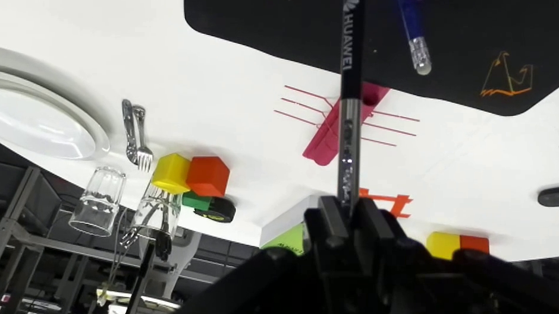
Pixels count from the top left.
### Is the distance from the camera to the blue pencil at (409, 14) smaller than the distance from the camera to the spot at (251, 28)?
yep

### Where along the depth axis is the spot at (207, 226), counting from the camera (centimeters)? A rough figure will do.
Depth: 104 centimeters.

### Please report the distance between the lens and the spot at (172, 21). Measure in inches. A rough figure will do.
Its depth is about 17 inches.

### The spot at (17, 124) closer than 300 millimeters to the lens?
nope

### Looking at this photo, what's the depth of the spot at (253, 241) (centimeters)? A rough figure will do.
108 centimeters, roughly.

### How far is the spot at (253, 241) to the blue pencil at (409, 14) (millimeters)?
Estimated: 918 millimeters.

